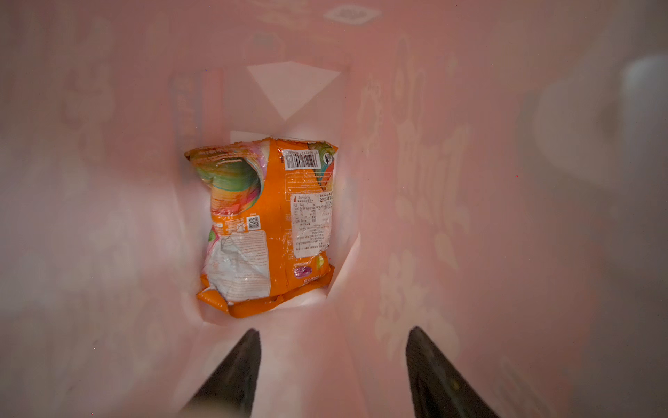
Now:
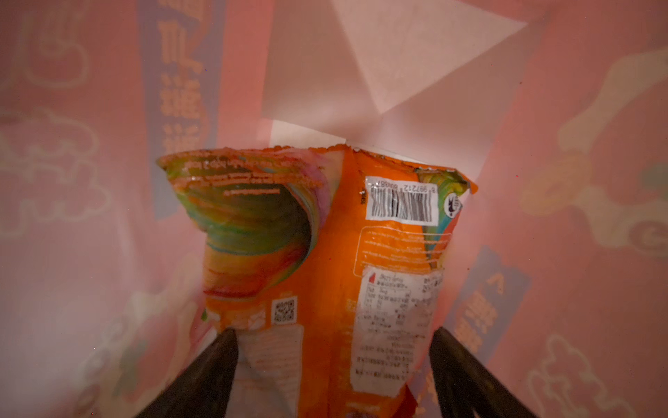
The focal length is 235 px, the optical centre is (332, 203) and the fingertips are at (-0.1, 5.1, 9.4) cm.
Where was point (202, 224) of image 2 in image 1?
[208, 179]
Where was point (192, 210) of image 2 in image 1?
[203, 173]
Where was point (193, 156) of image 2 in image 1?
[201, 149]
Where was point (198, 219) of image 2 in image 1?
[206, 177]
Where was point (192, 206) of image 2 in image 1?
[203, 171]
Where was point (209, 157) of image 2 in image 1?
[208, 149]
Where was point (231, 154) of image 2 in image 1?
[217, 146]
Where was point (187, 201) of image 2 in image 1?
[200, 169]
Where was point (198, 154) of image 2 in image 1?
[202, 148]
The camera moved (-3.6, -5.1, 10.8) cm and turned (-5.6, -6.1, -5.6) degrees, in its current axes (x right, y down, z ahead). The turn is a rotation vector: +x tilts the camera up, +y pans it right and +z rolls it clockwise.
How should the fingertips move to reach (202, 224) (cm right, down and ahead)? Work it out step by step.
Match in image 1: (208, 179)
Lens distortion: small
With the camera's turn undone = (208, 179) rotated by (5.6, 6.1, 5.6) degrees = (240, 147)
Parallax in y = 147 - 224 = -77 px
Pixels from centre = 147 - 203 = -56 px
Depth = (focal length * move down - pixels from centre * move ahead) / parallax = (235 * (-5.1) - (-56) * 10.8) / (-77) = (-1198.5 - (-604.8)) / (-77) = -593.7 / (-77) = 7.7 cm
Right of the camera = (x - centre x) * depth / focal length = (202 - 332) * 7.7 / 235 = -4.3 cm
Down from the camera = (y - centre y) * depth / focal length = (224 - 203) * 7.7 / 235 = 0.7 cm
From the fingertips = (right, down, depth) - fingertips = (-4.3, 0.7, 7.7) - (-0.1, 5.1, 9.4) = (-4.2, -4.4, -1.7) cm
Would the fingertips close on that exact spot? no
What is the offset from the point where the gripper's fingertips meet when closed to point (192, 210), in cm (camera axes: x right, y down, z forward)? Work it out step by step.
Match in image 1: (203, 173)
Lens distortion: small
With the camera's turn undone = (203, 173) rotated by (5.6, 6.1, 5.6) degrees = (236, 140)
Parallax in y = 140 - 210 = -70 px
Pixels from centre = 140 - 203 = -63 px
Depth = (focal length * move down - pixels from centre * move ahead) / parallax = (235 * (-5.1) - (-63) * 10.8) / (-70) = (-1198.5 - (-680.4)) / (-70) = -518.1 / (-70) = 7.4 cm
Right of the camera = (x - centre x) * depth / focal length = (192 - 332) * 7.4 / 235 = -4.4 cm
Down from the camera = (y - centre y) * depth / focal length = (210 - 203) * 7.4 / 235 = 0.2 cm
From the fingertips = (right, down, depth) - fingertips = (-4.4, 0.2, 7.4) - (-0.1, 5.1, 9.4) = (-4.3, -4.9, -2.0) cm
Would the fingertips close on that exact spot? no
